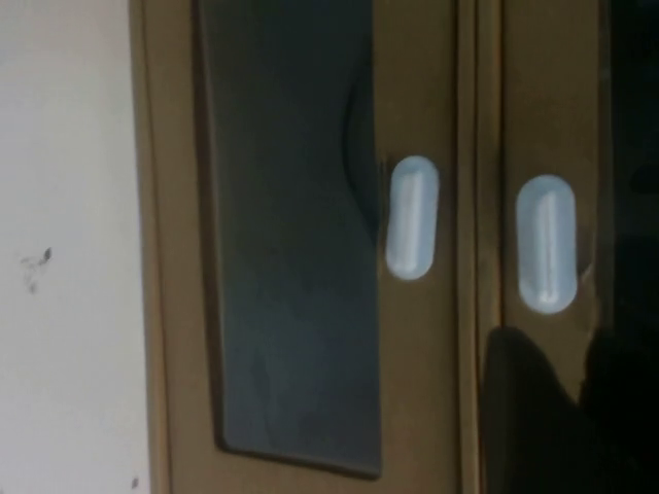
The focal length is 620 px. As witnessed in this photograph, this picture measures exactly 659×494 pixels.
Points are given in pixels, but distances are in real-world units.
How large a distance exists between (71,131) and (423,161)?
0.442ft

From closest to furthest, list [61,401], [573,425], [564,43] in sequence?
[573,425] < [564,43] < [61,401]

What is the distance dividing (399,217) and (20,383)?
5.59 inches

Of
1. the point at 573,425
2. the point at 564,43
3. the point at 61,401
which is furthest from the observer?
the point at 61,401

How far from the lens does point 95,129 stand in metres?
0.245

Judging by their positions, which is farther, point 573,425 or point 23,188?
point 23,188

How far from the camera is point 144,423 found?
0.267 metres

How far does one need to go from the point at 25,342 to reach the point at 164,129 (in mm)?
92

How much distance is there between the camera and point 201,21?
226 millimetres

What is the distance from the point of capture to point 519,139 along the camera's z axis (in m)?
0.170

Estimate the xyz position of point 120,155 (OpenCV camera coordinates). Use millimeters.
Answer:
(-82, -40, 256)

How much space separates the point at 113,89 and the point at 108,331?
98 mm

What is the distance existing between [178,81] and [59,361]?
0.113 metres

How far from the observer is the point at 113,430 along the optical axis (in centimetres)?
25.3

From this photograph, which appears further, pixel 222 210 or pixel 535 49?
pixel 222 210

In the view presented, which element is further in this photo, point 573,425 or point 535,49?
point 535,49

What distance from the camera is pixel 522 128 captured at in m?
0.169

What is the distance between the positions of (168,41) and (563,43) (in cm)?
14.1

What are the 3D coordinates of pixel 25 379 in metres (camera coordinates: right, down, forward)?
(-0.103, 0.044, 0.219)

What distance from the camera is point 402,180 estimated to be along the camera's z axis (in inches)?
7.41

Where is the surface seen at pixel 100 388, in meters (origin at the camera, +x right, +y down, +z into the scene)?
(-0.087, 0.053, 0.247)

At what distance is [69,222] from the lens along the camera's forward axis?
23.4 centimetres

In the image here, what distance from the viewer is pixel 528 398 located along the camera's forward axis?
0.284ft
